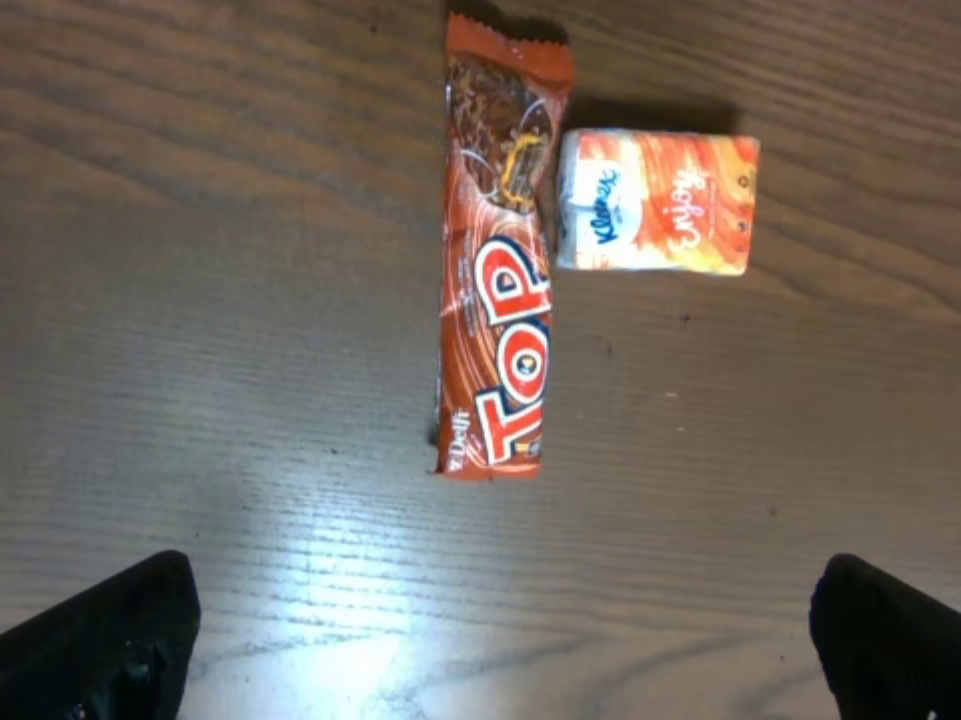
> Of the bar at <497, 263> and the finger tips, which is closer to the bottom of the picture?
The finger tips.
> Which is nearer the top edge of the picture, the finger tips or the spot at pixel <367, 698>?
The finger tips.
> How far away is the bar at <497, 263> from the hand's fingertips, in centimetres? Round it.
16 cm.
